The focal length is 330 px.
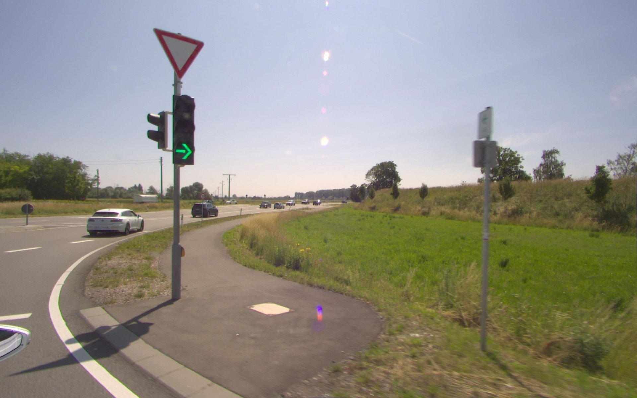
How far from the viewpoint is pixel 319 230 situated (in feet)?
101

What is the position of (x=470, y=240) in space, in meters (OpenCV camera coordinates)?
(11.79, 2.70, 25.40)

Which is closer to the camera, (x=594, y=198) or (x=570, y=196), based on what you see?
(x=594, y=198)

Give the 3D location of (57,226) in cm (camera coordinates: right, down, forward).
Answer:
(-1690, 134, 2105)

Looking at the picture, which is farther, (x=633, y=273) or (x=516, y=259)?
(x=516, y=259)

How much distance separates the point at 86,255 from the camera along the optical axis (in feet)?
35.5

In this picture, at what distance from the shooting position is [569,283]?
41.3 feet

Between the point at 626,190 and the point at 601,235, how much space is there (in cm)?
1272

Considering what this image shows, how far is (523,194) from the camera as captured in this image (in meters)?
47.0

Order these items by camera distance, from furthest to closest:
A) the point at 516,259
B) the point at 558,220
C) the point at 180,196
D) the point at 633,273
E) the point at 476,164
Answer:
1. the point at 558,220
2. the point at 516,259
3. the point at 633,273
4. the point at 180,196
5. the point at 476,164

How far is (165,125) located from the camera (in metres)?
5.46

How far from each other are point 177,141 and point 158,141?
0.38 metres

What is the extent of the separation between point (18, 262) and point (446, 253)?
1843 centimetres

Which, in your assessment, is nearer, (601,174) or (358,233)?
(358,233)

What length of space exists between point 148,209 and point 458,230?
137 ft

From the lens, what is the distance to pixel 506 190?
44.9 meters

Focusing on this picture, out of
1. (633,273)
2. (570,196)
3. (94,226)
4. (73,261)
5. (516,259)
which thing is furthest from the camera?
(570,196)

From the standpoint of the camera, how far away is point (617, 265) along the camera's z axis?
1608 cm

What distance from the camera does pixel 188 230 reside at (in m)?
23.1

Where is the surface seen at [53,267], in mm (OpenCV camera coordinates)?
(-7019, 1573, 8608)

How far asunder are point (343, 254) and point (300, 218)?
1242 inches

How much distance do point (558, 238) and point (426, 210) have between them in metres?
32.9

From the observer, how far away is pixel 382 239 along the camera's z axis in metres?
24.2
